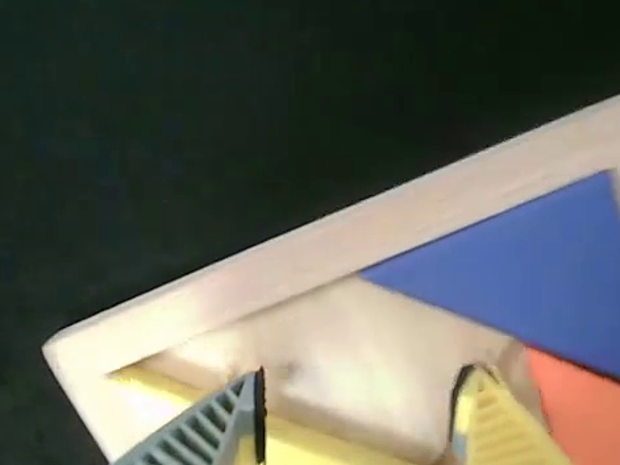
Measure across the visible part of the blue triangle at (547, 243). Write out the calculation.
Physical span ≈ 3.3 cm
Edges: (511, 335), (571, 183)
Apparent span = sqrt((571 - 511)^2 + (335 - 183)^2) = 163 px
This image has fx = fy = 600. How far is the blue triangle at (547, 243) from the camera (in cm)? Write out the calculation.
Distance from the camera = focal length * physical span / apparent span = 600 * 3.3 / 163 = 12.1 cm
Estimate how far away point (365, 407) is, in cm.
13.7
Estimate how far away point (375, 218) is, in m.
0.121
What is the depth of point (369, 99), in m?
0.114
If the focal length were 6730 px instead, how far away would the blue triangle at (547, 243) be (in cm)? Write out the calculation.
Distance from the camera = focal length * physical span / apparent span = 6730 * 3.3 / 163 = 136.3 cm
